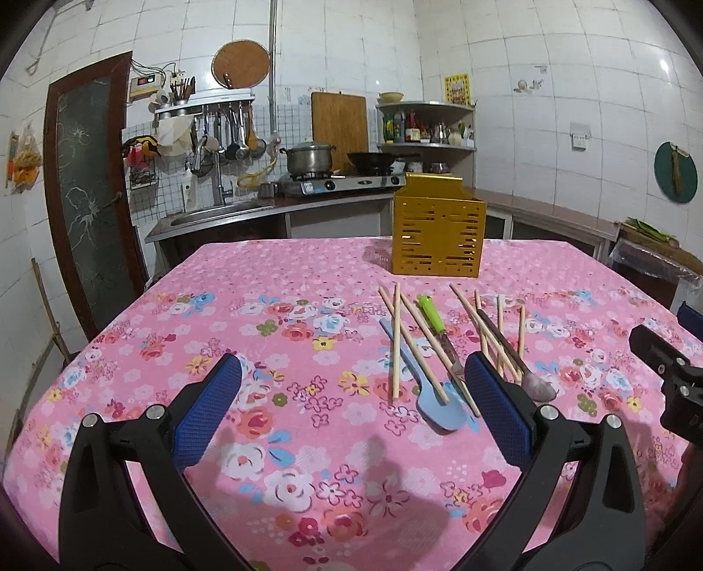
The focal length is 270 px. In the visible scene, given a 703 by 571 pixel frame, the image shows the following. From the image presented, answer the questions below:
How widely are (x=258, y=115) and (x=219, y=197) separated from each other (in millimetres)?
566

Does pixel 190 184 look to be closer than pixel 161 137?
No

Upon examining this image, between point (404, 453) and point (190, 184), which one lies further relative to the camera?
point (190, 184)

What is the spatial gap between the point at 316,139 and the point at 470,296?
1.60 m

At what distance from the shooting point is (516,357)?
0.23 metres

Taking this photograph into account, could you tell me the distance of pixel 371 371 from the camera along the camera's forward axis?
245 millimetres

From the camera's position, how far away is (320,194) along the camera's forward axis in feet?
4.18

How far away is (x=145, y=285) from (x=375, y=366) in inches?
60.95

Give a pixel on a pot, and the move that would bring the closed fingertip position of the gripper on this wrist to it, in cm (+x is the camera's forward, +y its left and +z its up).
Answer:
(308, 158), offset (114.4, 21.9, 65.2)

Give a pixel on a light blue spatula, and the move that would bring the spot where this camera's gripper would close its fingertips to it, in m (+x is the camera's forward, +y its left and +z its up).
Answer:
(435, 404), offset (0.071, -0.070, -0.069)

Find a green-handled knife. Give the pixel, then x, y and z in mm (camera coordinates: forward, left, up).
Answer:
(433, 314), at (317, -99, -42)

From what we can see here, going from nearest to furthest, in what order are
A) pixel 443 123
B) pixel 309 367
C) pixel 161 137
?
pixel 309 367, pixel 161 137, pixel 443 123

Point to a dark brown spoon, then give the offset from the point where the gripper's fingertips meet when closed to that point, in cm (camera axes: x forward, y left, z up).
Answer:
(538, 387), offset (6.1, -17.2, -6.3)

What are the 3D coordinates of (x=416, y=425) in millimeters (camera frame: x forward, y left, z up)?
(186, -51, -113)

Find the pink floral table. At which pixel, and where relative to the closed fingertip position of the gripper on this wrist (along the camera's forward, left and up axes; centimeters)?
[273,308], offset (22.1, 10.4, -0.2)

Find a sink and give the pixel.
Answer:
[215,215]

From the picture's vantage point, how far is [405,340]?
0.29 meters

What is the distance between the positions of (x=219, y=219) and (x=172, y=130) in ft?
2.16

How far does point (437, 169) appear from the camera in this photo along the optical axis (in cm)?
191.2

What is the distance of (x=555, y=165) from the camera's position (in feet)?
4.09

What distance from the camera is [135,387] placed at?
199 mm

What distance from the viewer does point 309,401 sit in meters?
0.21

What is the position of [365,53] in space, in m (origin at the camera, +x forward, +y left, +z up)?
(1.532, -0.107, 1.728)
